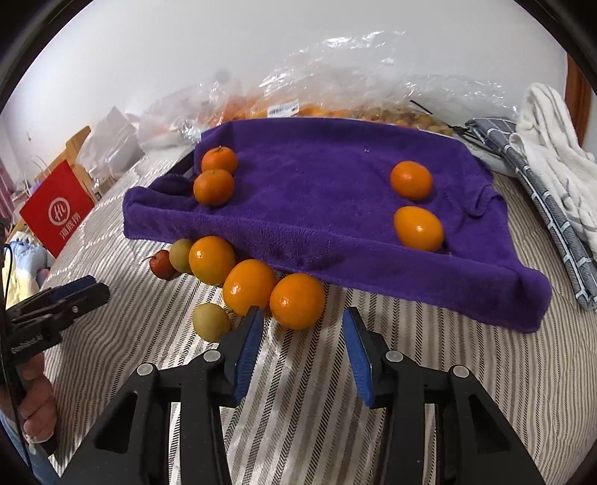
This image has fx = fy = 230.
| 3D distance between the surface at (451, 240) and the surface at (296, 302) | 0.132 m. |
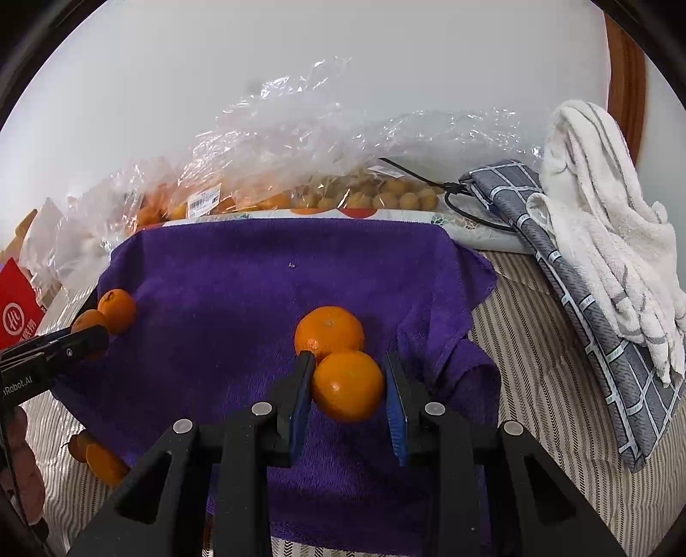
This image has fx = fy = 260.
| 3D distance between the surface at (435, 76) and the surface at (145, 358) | 0.377 m. |
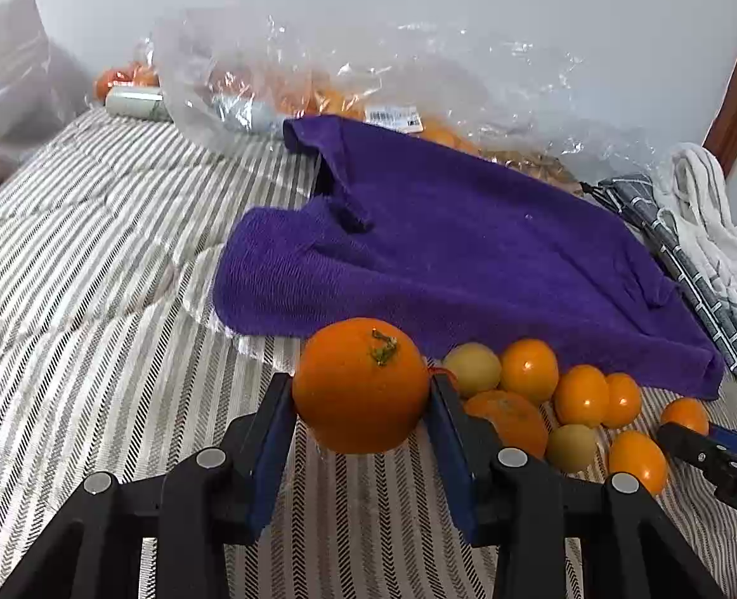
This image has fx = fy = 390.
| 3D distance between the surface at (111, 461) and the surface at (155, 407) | 0.029 m. |
